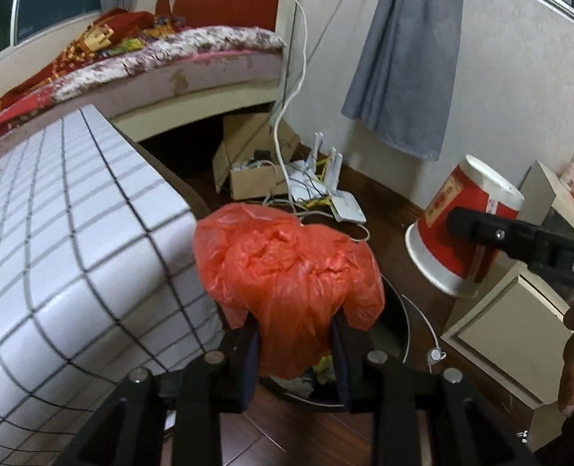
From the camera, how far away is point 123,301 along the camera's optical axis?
0.126 meters

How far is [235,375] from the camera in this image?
0.070m

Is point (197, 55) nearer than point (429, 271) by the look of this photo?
No

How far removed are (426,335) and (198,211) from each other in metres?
0.627

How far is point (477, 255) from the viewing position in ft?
0.420

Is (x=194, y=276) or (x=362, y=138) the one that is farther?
(x=362, y=138)

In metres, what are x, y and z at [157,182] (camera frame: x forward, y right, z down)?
(0.164, -0.093, -0.037)

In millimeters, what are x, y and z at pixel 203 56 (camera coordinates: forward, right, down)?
(609, -257, -538)

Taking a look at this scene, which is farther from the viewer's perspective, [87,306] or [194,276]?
[194,276]

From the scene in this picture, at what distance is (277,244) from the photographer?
0.346 ft

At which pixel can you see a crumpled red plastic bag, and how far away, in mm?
(287, 276), 99 mm

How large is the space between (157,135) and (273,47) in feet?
1.719

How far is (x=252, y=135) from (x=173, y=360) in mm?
921

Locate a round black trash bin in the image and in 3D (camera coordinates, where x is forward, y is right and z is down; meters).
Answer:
[390, 318], at (0.365, 0.163, 0.135)

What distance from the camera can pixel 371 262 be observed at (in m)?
0.119

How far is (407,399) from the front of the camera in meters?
0.053

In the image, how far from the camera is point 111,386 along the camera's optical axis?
14.9 cm

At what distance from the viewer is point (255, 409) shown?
0.409 m

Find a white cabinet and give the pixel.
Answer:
(510,334)

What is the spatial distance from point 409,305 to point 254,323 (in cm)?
63.8
